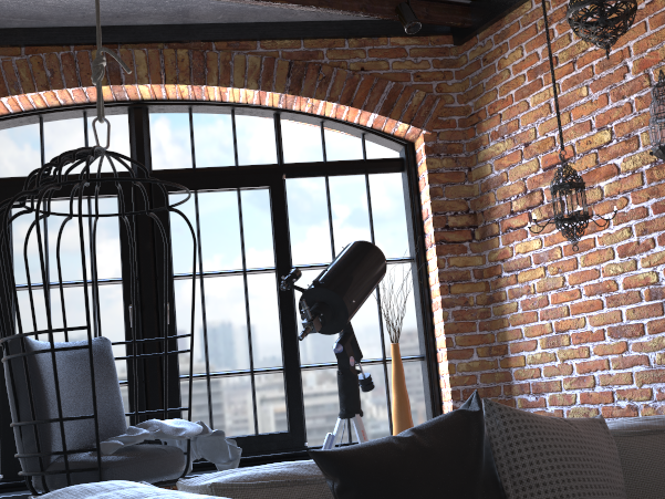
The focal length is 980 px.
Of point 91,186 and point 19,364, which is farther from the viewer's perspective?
point 91,186

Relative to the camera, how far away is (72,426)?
129 inches

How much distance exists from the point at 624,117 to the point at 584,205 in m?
0.45

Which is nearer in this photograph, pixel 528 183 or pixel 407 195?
pixel 528 183

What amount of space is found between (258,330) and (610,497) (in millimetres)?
40665

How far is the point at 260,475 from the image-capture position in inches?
85.0

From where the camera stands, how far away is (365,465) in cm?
204

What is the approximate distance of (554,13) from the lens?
14.5ft

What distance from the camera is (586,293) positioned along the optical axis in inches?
168

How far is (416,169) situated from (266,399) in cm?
3764

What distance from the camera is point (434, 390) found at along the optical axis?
5.06 metres

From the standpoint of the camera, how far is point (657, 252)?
387 centimetres

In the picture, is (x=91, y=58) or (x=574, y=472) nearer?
(x=574, y=472)

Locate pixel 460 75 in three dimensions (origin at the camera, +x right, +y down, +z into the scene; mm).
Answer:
(678, -918, 5141)

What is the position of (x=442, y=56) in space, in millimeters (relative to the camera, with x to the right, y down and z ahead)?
(579, -1018, 5149)

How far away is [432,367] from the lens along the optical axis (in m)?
5.08

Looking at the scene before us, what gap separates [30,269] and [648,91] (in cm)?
4000

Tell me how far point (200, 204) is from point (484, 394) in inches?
1535

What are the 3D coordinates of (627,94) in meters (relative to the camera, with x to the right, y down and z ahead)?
(1.23, -0.64, 4.01)

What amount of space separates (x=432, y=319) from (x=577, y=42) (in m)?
1.63

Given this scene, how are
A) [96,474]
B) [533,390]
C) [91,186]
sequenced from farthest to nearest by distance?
[91,186] → [533,390] → [96,474]

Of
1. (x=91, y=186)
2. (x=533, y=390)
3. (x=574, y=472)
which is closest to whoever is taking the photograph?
(x=574, y=472)

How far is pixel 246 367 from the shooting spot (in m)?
42.3
